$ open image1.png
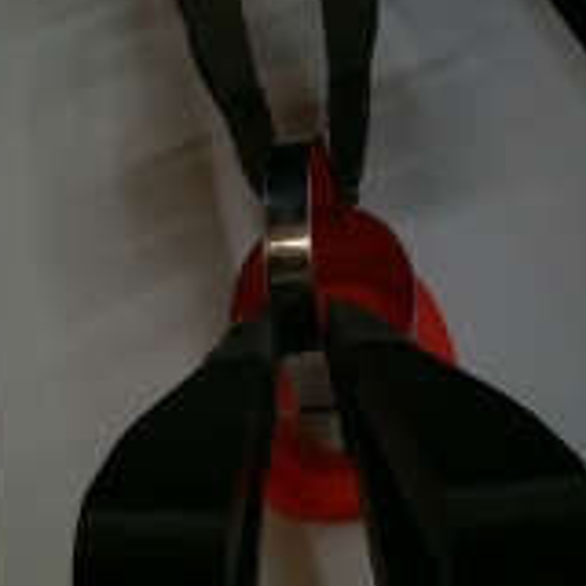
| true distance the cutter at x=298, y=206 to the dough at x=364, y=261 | 5.6cm |
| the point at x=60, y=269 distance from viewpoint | 22.7cm |
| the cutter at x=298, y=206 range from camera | 13.7cm |
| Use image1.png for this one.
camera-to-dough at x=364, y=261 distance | 18.7cm |
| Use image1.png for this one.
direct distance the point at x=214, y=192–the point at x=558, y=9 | 16.0cm |
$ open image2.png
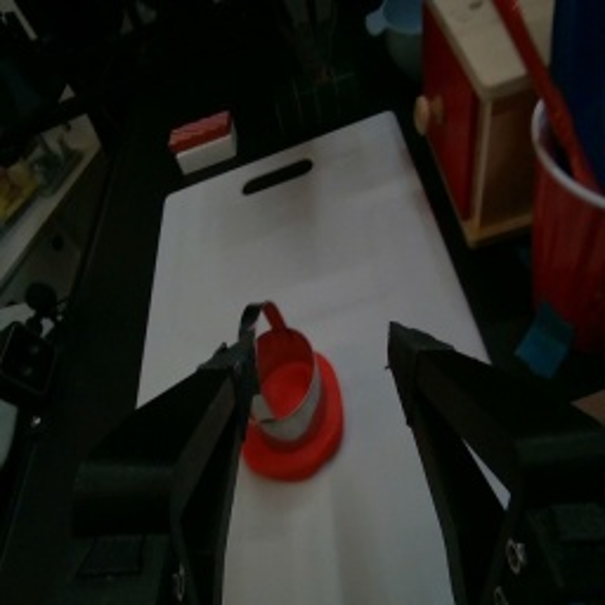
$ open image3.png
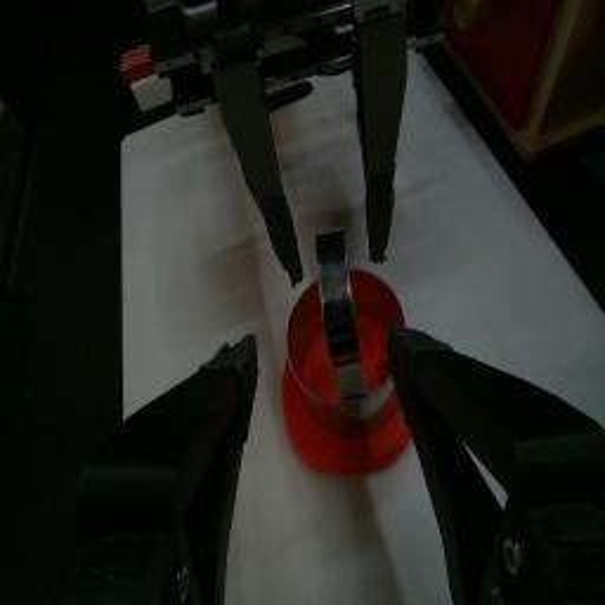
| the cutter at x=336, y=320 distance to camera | 13.4cm |
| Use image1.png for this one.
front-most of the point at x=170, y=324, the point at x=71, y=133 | the point at x=170, y=324 |
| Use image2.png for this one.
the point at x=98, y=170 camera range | 111.9cm |
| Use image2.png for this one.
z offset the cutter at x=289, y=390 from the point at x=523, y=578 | 18.3cm |
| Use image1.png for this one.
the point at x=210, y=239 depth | 22.4cm |
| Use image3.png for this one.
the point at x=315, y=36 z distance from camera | 17.0cm |
